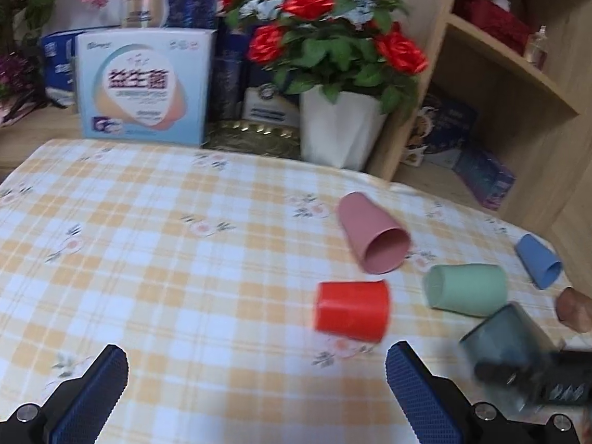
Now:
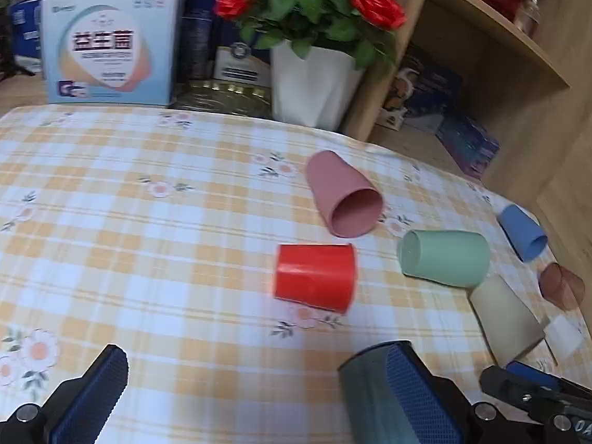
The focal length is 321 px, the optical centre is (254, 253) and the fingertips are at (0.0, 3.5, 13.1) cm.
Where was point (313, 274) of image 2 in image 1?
[350, 308]
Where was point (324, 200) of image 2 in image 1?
[357, 240]
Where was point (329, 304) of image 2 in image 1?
[365, 336]
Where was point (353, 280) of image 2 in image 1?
[386, 314]
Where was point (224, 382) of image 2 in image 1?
[271, 407]
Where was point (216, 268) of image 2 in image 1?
[260, 304]
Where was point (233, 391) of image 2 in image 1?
[279, 415]
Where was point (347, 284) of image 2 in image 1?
[381, 317]
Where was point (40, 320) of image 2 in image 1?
[92, 348]
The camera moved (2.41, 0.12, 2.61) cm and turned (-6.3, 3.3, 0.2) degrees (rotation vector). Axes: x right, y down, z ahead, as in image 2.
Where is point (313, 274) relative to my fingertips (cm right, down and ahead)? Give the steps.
Same point in image 1: (350, 308)
Lens distortion: too large to triangulate
Estimated depth ≈ 26.3 cm
Right of the camera = (x − centre x) × depth ÷ focal length = (313 − 254) × 26.3 ÷ 321 = 4.8 cm
Down from the camera = (y − centre y) × depth ÷ focal length = (274 − 253) × 26.3 ÷ 321 = 1.7 cm
Offset = (right, down, depth) − fingertips = (4.8, 1.7, 26.3) − (0.0, 3.5, 13.1) = (4.8, -1.8, 13.2) cm
Between the fingers? no
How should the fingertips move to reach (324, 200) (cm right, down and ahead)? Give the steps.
Same point in image 1: (357, 240)
Lens distortion: too large to triangulate
Estimated depth ≈ 35.2 cm
Right of the camera ≈ 7.9 cm
Down from the camera ≈ -5.9 cm
Offset = (right, down, depth) − fingertips = (7.9, -5.9, 35.2) − (0.0, 3.5, 13.1) = (7.9, -9.4, 22.1) cm
Between the fingers? no
